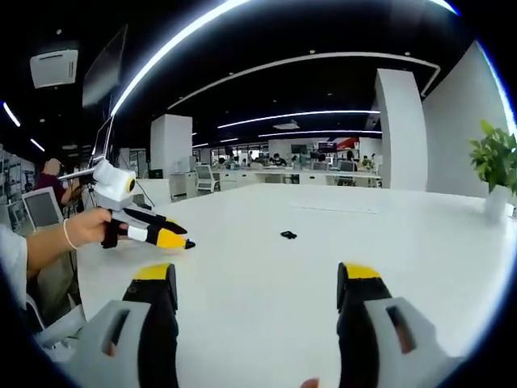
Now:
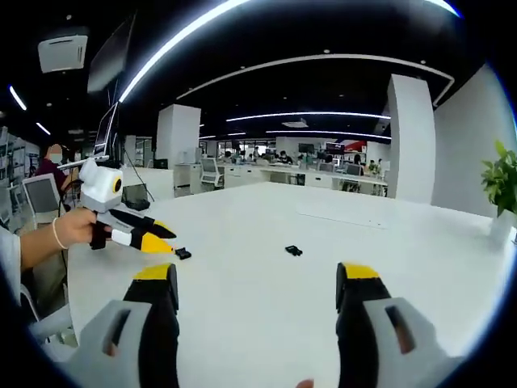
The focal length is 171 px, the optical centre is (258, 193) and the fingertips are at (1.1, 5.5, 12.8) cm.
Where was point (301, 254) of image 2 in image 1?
[295, 237]
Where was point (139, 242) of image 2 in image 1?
[155, 237]
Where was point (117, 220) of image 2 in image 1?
[132, 218]
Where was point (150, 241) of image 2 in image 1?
[166, 236]
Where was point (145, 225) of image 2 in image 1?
[159, 222]
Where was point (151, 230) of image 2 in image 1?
[165, 226]
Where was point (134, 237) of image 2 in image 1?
[150, 233]
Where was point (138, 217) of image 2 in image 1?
[151, 215]
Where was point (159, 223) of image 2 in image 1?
[171, 220]
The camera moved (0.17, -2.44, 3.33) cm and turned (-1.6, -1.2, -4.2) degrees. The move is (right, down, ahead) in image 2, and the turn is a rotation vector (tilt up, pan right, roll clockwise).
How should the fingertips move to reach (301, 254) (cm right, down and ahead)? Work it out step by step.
Match in image 1: (295, 237)
Lens distortion: too large to triangulate
Depth by eye ≈ 28.0 cm
Right of the camera ≈ 7.6 cm
Down from the camera ≈ 10.7 cm
Offset = (right, down, depth) - fingertips = (7.6, 10.7, 28.0) - (1.1, 5.5, 12.8) = (6.5, 5.2, 15.2) cm
Would closing now pinch that exact spot? no
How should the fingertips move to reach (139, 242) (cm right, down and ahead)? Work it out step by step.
Match in image 1: (155, 237)
Lens distortion: too large to triangulate
Depth by eye ≈ 20.0 cm
Right of the camera ≈ -17.5 cm
Down from the camera ≈ 7.1 cm
Offset = (right, down, depth) - fingertips = (-17.5, 7.1, 20.0) - (1.1, 5.5, 12.8) = (-18.6, 1.6, 7.2) cm
Would closing now pinch that exact spot? no
